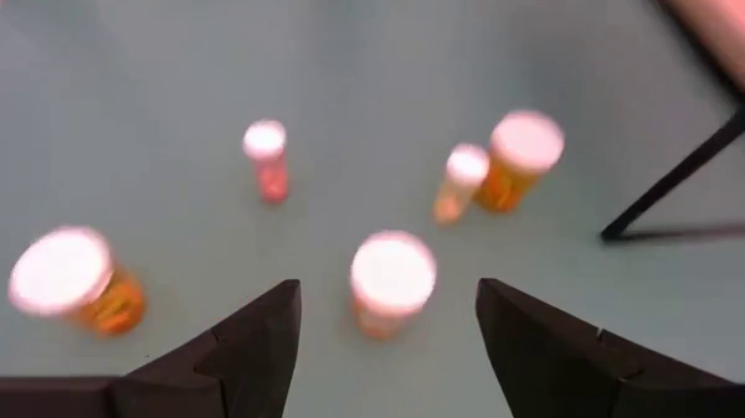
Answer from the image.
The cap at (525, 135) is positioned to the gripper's right.
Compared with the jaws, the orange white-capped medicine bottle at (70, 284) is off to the left.
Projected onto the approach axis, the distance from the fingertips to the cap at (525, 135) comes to 178 millimeters.
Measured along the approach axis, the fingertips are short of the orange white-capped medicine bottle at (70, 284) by 81 millimeters.
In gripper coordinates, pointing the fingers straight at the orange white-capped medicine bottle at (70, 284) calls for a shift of 152 millimeters left and 43 millimeters down.
